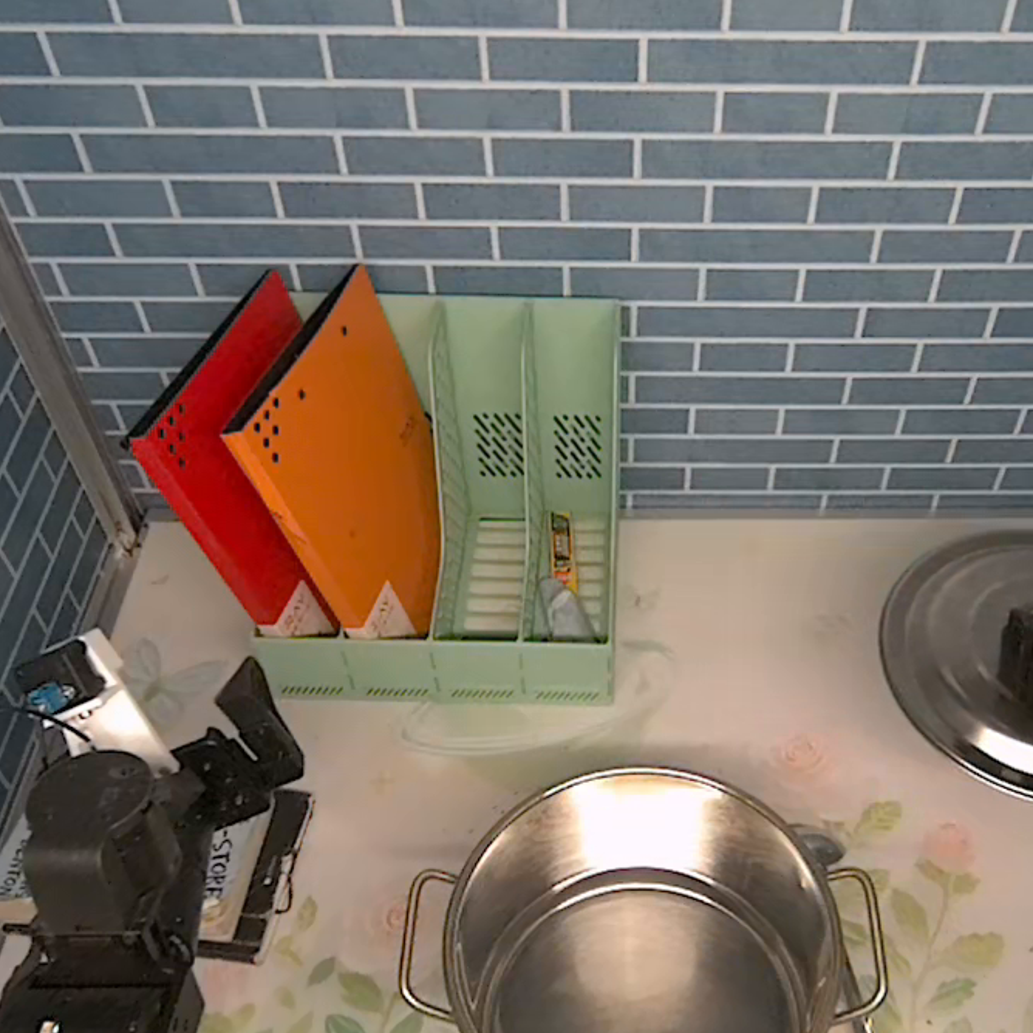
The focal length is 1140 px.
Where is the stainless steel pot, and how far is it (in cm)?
(642, 964), 92.6 cm
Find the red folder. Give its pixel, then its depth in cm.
(183, 447), 88.7 cm
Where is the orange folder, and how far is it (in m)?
(331, 449), 0.917 m
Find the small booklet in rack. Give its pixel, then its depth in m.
(568, 617), 1.119 m
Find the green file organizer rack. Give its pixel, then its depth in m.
(504, 388), 1.066 m
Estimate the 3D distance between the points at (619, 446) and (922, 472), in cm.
33.1
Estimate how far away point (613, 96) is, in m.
0.913
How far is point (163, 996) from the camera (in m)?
0.539
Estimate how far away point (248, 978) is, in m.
0.901
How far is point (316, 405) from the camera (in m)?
0.914
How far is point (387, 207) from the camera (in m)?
0.987
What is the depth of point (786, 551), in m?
1.211
